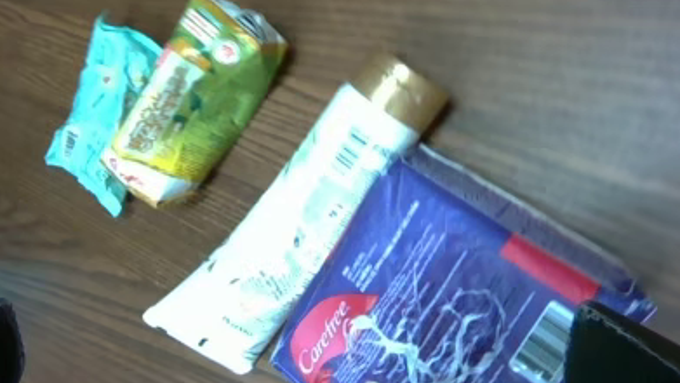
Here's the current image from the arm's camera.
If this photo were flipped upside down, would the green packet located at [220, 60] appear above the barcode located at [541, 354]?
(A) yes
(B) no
B
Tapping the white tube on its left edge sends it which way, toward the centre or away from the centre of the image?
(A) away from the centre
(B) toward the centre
B
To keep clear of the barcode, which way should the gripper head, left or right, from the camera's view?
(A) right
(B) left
B
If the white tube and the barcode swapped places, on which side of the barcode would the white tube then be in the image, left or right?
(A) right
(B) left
A
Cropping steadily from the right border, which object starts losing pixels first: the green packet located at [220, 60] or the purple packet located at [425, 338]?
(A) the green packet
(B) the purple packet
B
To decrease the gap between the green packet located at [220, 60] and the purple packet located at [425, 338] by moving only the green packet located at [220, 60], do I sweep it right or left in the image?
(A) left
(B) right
B
